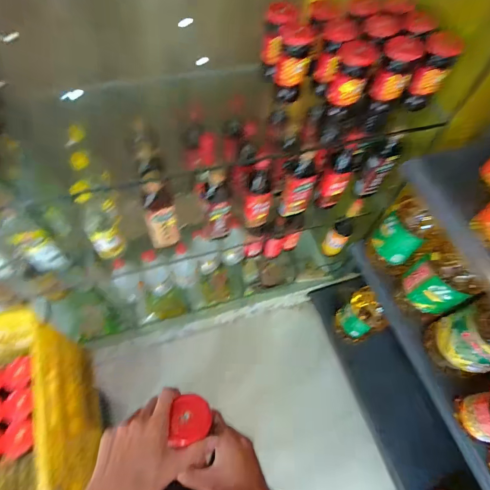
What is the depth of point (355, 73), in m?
0.606
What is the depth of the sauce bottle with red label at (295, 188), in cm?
84.8
